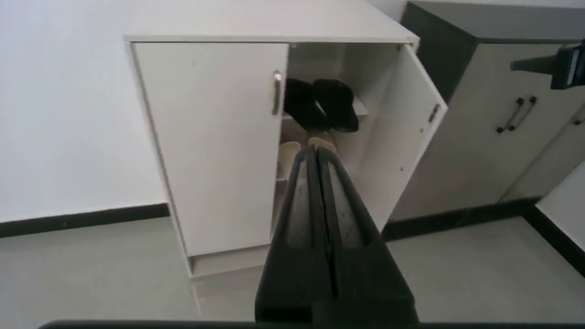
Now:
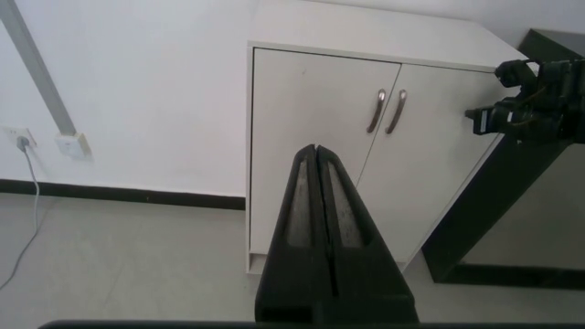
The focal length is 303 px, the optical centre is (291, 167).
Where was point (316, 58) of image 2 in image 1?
[203, 47]
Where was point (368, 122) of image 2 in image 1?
[272, 105]
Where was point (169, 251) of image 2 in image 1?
[100, 275]
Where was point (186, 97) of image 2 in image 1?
[82, 106]
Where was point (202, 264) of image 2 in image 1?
[140, 280]
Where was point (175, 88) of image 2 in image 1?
[67, 97]
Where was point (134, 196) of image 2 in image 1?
[47, 224]
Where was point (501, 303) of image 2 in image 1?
[429, 250]
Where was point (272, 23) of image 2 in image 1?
[153, 14]
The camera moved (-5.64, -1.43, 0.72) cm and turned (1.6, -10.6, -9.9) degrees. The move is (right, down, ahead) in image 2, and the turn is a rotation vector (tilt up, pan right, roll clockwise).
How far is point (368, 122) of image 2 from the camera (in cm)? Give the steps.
Match in image 1: (272, 105)
Lens distortion: small
With the camera's turn undone = (272, 105) rotated by (-1.6, 10.6, 9.9) degrees = (338, 116)
Disparity in x = 338 - 368 = -30 px
Pixels from centre = 338 - 291 = 47 px
Depth = (focal length × move right - pixels from centre × move ahead) / disparity = (303 × (-5.64) - 47 × 0.72) / (-30) = (-1708.92 - 33.84) / (-30) = -1742.76 / (-30) = 58.1 cm
